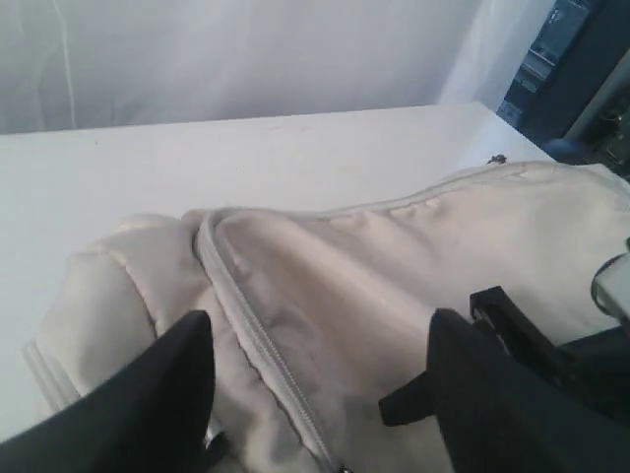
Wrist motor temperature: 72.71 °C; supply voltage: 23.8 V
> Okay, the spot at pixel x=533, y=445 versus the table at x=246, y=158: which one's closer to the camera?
The spot at pixel x=533, y=445
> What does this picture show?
Dark gripper parts are over a crumpled, pale fabric item with zippers, lying on a light-coloured surface.
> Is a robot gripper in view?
Yes, it is.
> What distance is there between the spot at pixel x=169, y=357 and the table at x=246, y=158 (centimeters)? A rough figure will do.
Roughly 56 centimeters
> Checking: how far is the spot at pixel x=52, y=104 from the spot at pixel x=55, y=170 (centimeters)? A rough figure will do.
Roughly 13 centimeters
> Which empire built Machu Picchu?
The Inca Empire.
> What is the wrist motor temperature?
The wrist motor temperature is 72.71 °C.
